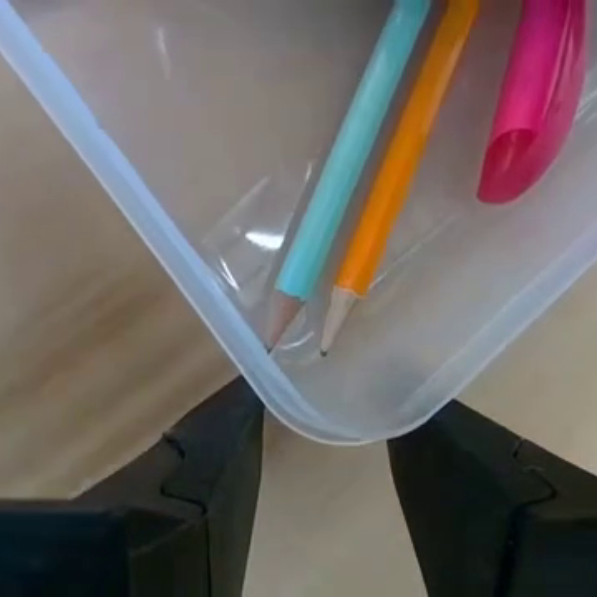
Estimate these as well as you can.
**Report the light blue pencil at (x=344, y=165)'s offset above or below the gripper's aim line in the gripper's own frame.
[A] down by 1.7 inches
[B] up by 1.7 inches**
B

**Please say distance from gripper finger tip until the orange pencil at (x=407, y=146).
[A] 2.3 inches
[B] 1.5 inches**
A

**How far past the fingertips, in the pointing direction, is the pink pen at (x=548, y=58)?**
1.2 inches

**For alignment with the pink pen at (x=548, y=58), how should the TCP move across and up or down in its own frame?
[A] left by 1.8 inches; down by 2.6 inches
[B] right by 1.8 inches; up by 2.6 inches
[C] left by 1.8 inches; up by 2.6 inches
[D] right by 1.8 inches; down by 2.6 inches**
B

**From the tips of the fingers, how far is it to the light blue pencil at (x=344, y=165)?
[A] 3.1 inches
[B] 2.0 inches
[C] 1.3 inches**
B

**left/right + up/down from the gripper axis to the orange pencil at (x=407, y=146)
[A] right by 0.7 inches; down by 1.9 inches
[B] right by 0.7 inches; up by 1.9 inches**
B

